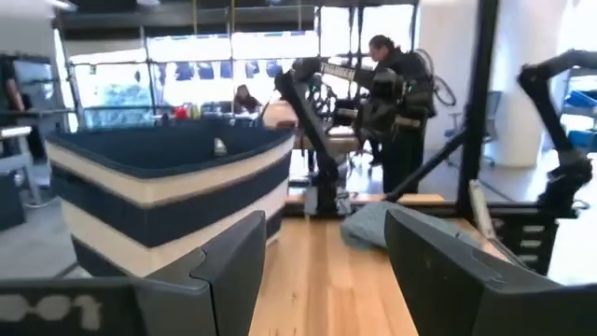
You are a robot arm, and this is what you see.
The camera sees the basket at pixel (x=167, y=186) at a depth of 14.6 in.
In this image, the depth of the cloth at pixel (x=373, y=224) is roughly 27.0 in.
As far as I can tell, point (x=345, y=282) is 22.4 in from the camera.
As far as I can tell, point (x=501, y=127) is 155.4 in from the camera.
Of point (x=146, y=182) and point (x=29, y=48), nearest the camera position is point (x=146, y=182).
In this image, the depth of point (x=257, y=207) is roughly 22.6 in.
Measured point to point, the basket at pixel (x=167, y=186) and point (x=29, y=48) are 218.3 in apart.
Point (x=120, y=41) appears at a camera distance of 175.9 in.
